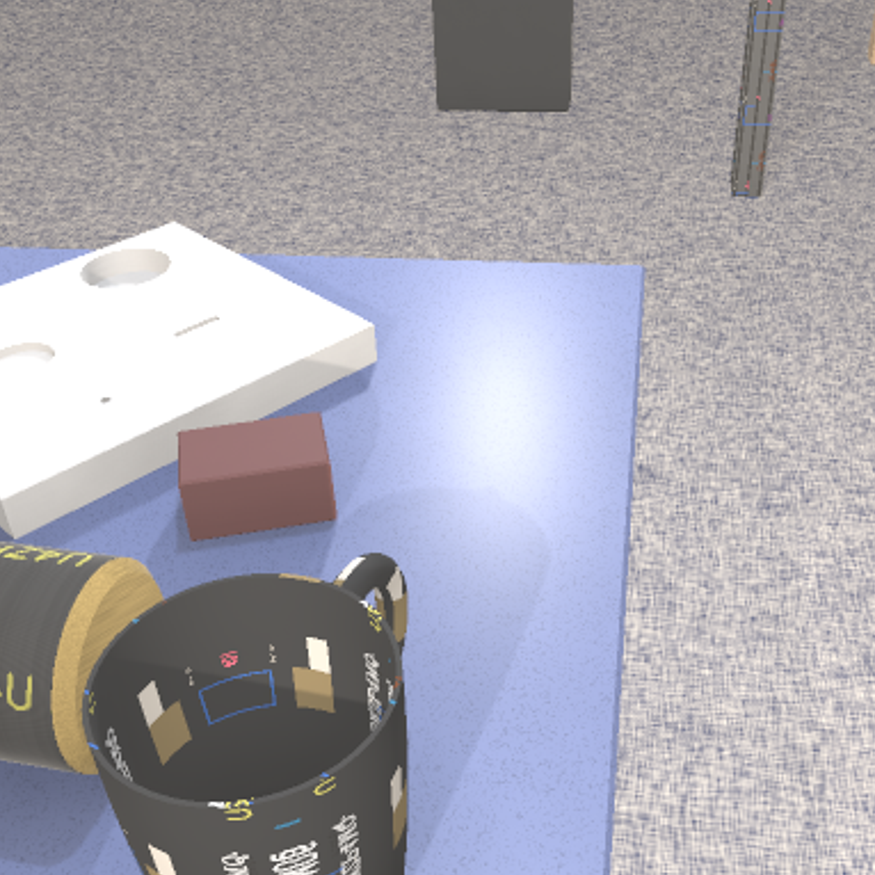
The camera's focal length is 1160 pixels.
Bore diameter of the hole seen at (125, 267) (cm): 5 centimeters
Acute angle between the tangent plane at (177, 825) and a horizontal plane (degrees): 89°
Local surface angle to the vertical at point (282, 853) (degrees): 1°
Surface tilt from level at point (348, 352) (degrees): 89°
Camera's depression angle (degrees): 34°
